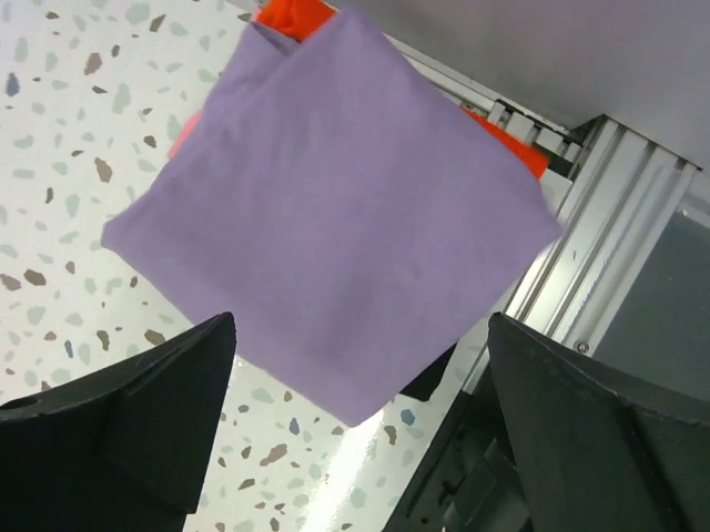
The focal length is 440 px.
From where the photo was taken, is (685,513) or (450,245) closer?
(685,513)

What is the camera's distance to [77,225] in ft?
1.254

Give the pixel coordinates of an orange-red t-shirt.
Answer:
[291,14]

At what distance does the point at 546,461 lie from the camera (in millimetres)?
102

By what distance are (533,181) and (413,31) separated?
175 mm

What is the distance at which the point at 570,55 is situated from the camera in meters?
0.299

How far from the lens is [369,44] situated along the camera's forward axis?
282 millimetres

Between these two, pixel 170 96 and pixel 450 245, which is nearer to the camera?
pixel 450 245

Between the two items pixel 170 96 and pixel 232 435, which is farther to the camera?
pixel 232 435

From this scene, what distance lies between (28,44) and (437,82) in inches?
13.89

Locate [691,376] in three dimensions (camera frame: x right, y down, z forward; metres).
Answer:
(0.299, 0.094, 0.393)

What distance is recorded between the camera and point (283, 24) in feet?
0.964

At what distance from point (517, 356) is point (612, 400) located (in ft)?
0.145

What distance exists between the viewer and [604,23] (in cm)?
25.5

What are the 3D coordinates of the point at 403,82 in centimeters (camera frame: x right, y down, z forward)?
(2.6, -12.5, 28.5)

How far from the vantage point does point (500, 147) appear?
28.8cm

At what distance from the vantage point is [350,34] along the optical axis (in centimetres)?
28.1

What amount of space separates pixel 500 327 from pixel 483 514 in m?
0.188

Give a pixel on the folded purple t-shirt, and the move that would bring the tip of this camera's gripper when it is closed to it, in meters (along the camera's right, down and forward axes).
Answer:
(332, 211), offset (-0.020, -0.059, 0.144)
